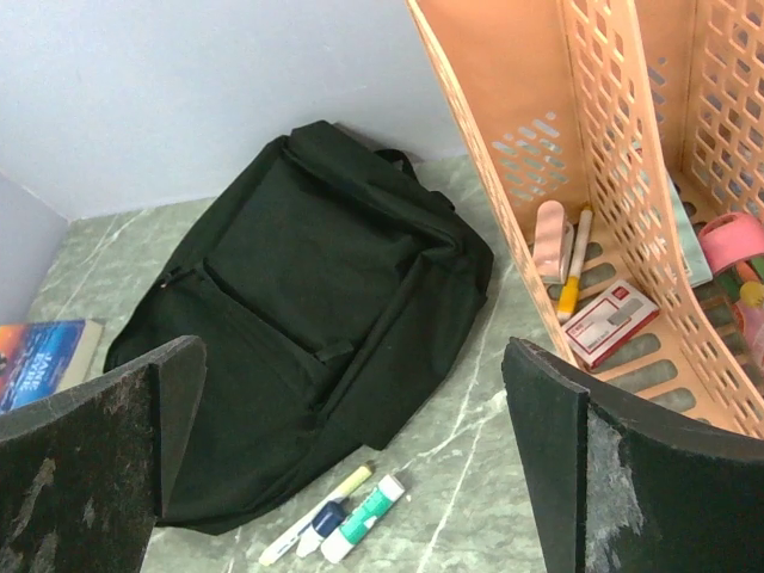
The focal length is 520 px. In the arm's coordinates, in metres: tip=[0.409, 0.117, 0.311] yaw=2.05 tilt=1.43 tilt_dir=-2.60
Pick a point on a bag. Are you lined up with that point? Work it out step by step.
Bag: pixel (324, 279)
Where the gripper would land if it went straight down: (522, 495)
Offset right in the image ≈ -0.145 m
Offset up in the image ≈ 0.188 m
Image right, in the arm's axes = (cos(yaw), sin(yaw)) = (cos(2.05), sin(2.05)) = (-0.461, 0.887)
Image up, in the arm's axes = (-sin(yaw), cos(yaw)) = (-0.887, -0.461)
Move = offset right × image right + offset up × image up = -0.145 × (-0.461, 0.887) + 0.188 × (-0.887, -0.461) = (-0.100, -0.215) m
Target = tip + move = (0.409, 0.117) + (-0.100, -0.215) = (0.309, -0.098) m
Distance to move = √((-0.100)² + (-0.215)²) = 0.237 m
Lined up (within 0.02 m)? 0.237 ≥ 0.02, so no
